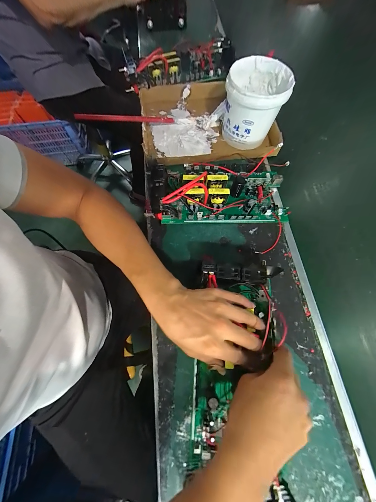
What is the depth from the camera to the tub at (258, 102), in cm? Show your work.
Edge pixels: (252, 55), (252, 149)
Physical size across the line of sight: about 20.6 cm
Size in pixels = 149 - 55 = 94 px
Focal length: about 190 px
Distance = focal length * physical size / size in pixels = 190 * 20.6 / 94 = 41.6 cm
